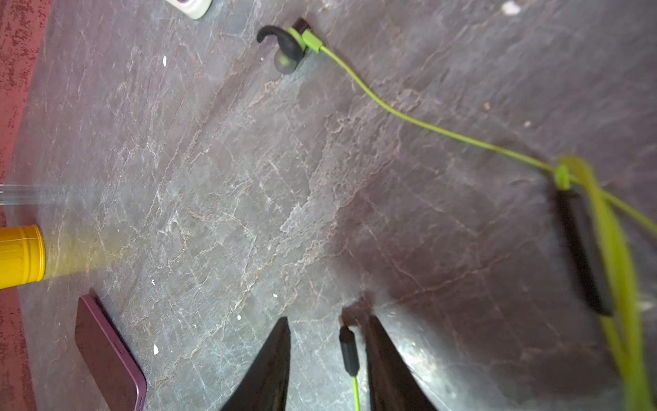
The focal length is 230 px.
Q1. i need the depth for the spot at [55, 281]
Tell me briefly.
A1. Around 35.9 centimeters.

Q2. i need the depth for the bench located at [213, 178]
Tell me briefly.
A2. Around 16.6 centimeters.

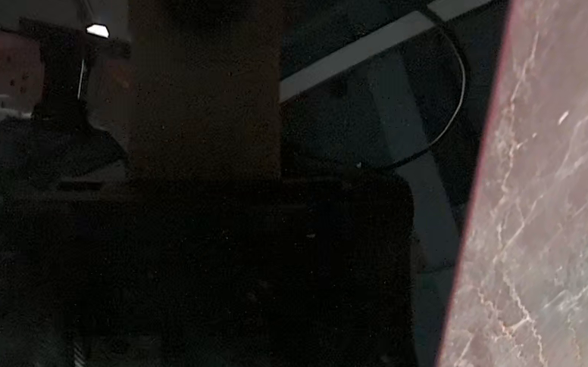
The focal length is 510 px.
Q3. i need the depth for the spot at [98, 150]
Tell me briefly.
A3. Around 7.2 centimeters.

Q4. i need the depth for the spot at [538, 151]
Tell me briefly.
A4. Around 16.5 centimeters.

